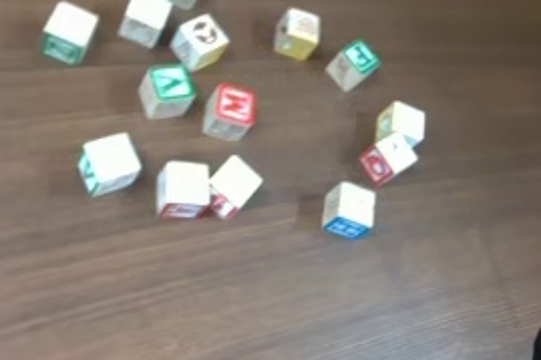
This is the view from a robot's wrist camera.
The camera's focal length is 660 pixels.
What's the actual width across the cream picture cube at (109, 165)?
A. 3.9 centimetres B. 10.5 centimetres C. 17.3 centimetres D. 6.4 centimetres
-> A
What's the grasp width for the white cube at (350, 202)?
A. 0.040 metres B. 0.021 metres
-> A
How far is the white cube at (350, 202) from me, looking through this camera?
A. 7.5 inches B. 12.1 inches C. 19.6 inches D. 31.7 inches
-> C
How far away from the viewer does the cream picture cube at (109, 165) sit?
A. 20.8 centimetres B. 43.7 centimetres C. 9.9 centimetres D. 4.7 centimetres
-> B
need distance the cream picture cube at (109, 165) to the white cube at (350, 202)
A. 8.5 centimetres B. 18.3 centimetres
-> B
